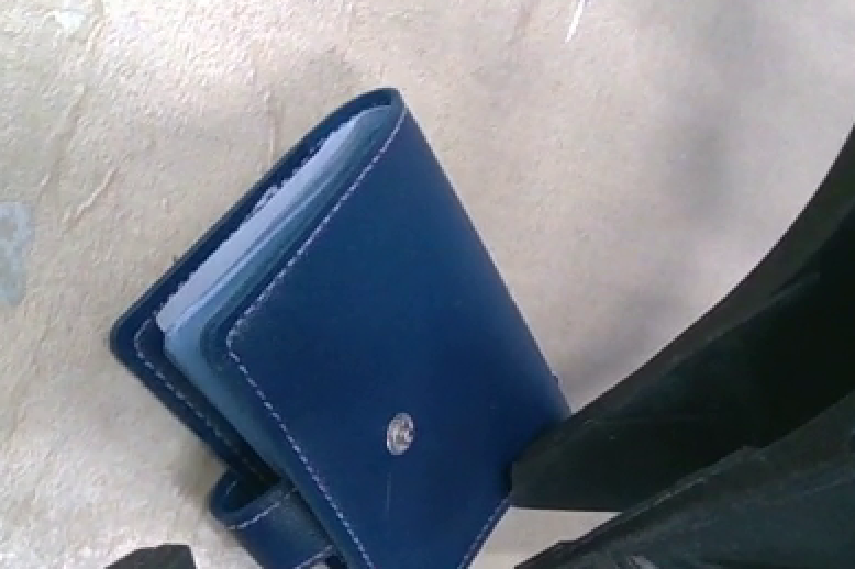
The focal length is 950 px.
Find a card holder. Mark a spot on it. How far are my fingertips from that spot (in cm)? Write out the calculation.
Where the fingertips would meet: pixel (391, 567), depth ≈ 14.8 cm
Card holder: pixel (326, 339), depth ≈ 19.0 cm
Ahead = object depth − fingertip depth = 19.0 − 14.8 = 4.2 cm
Right of the fingertips ≈ -1.5 cm
Down from the fingertips ≈ -3.9 cm
Distance = √(ahead² + right² + down²) = √(4.2² + (-1.5)² + (-3.9)²) = 5.9 cm
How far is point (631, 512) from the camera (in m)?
0.189
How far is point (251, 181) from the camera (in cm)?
19.2
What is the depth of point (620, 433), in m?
0.228
